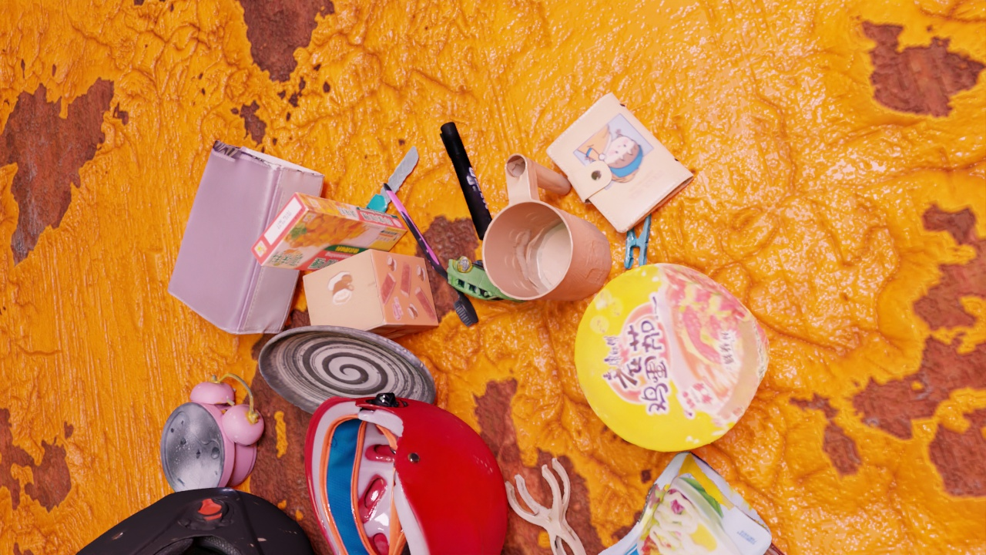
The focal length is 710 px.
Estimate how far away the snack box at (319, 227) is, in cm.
72.0
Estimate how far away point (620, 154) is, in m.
0.628
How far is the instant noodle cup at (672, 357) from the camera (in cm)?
56.5
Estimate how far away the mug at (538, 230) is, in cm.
63.1
